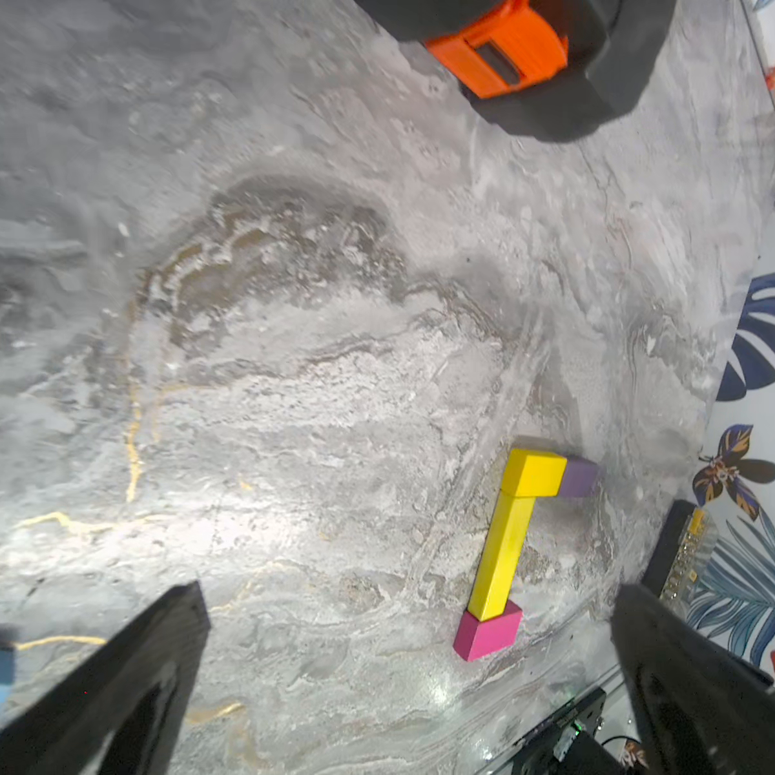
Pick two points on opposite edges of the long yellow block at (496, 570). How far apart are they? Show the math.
True size ≈ 8.9 cm
Opposite edges: (482, 621), (517, 497)
Size in pixels = √((517 - 482)² + (621 - 497)²) = 129 px
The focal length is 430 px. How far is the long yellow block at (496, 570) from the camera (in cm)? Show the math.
Distance = focal length · true size / size in pixels = 430 · 8.9 / 129 = 29.7 cm
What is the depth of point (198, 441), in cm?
17.2
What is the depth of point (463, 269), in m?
0.25
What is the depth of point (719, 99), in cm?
42.4
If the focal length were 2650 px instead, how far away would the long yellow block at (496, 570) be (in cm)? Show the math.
Distance = focal length · true size / size in pixels = 2650 · 8.9 / 129 = 182.8 cm
